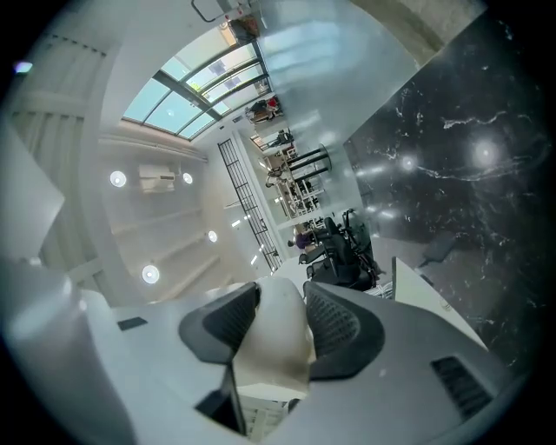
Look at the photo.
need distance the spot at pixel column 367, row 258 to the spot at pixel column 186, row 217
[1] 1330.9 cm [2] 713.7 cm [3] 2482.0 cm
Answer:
2
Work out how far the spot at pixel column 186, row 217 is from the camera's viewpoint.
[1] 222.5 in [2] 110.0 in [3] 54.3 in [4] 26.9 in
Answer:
1
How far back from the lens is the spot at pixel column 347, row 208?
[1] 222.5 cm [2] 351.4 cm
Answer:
1
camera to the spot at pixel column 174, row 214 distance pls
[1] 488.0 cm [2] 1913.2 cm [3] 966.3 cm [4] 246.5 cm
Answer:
1
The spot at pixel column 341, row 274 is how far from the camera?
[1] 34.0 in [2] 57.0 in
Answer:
2
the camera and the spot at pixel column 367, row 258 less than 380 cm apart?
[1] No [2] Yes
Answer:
2
